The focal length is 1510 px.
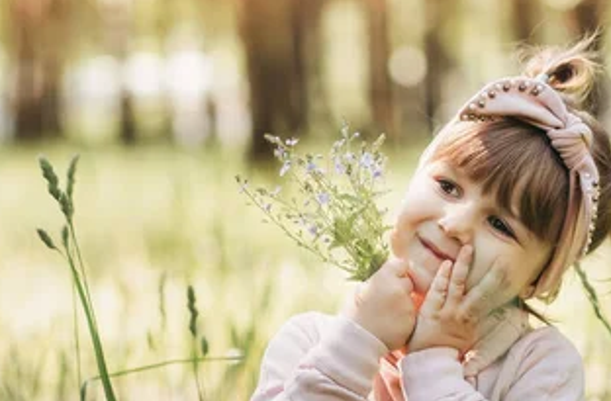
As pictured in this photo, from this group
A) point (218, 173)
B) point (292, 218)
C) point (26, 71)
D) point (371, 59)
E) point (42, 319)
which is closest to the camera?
point (292, 218)

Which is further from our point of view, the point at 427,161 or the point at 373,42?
the point at 373,42

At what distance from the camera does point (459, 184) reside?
190cm

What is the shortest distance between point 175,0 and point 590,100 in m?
27.7

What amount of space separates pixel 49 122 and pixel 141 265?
23.7 metres

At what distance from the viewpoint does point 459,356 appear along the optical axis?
1.93 meters

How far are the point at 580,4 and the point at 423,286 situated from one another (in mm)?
9387

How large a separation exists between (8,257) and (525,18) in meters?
18.8

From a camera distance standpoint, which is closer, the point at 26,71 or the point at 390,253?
the point at 390,253

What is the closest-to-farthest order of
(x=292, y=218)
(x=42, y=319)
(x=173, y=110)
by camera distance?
(x=292, y=218) < (x=42, y=319) < (x=173, y=110)

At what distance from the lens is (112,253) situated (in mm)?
8495

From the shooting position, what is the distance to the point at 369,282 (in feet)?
6.01

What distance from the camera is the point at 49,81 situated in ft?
101

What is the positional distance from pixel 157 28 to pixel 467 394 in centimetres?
3032

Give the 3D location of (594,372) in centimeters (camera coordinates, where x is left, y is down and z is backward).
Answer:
(-74, 44, -384)

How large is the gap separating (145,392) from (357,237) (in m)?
2.81

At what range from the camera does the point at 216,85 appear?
3444 cm

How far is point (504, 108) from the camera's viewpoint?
6.32ft

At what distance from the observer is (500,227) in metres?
1.89

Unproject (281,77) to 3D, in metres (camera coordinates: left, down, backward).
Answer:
(0.32, -1.61, -19.80)

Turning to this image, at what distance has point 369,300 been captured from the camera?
1.81m

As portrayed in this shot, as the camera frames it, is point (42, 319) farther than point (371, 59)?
No

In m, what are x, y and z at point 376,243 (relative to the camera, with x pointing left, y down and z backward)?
(-0.09, 0.05, -1.88)
